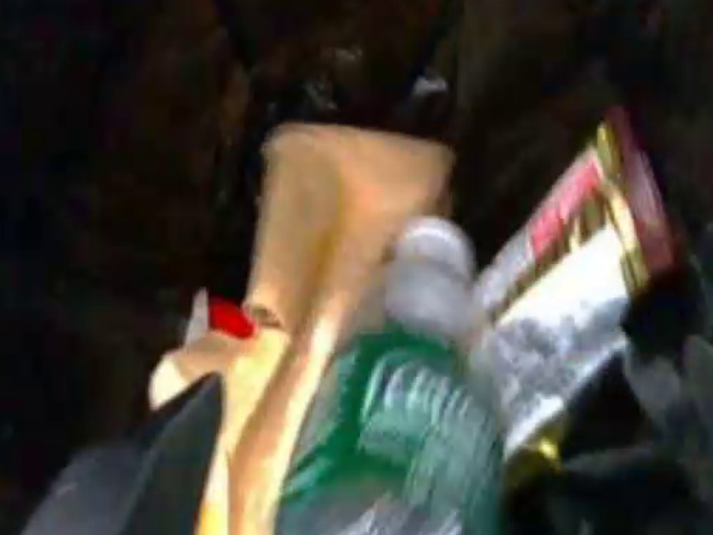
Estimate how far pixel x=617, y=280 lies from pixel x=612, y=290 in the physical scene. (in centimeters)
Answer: Around 0.3 centimeters, point to point.
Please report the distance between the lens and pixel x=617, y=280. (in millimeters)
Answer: Depth: 226 millimeters.
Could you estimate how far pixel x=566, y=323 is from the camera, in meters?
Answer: Roughly 0.241 meters from the viewpoint.
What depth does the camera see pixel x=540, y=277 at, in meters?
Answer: It's about 0.251 meters away.
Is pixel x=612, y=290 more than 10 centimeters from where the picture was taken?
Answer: Yes.
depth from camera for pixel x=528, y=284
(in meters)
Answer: Estimated at 0.254 meters.
